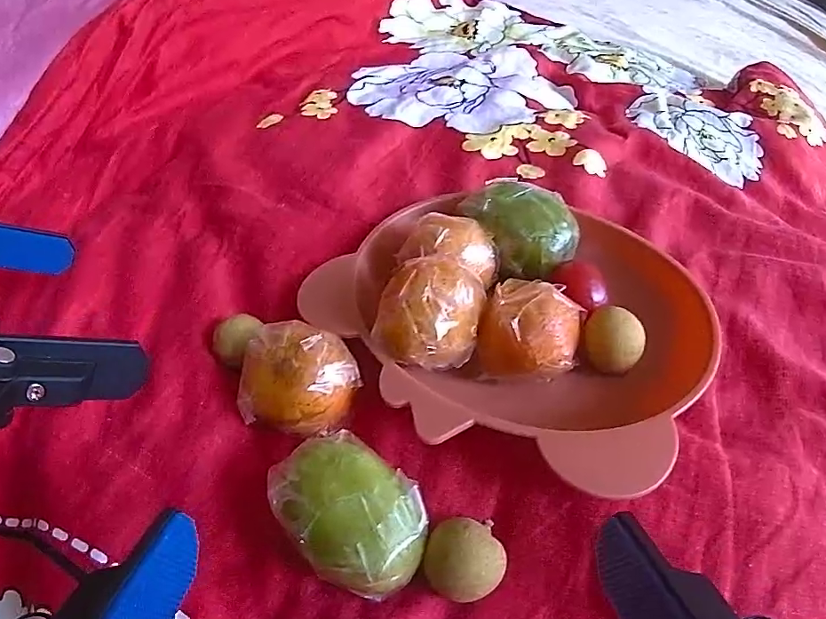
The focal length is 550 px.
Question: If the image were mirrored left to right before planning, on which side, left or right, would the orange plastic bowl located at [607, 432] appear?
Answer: left

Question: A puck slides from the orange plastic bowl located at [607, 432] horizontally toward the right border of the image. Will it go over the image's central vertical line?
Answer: no

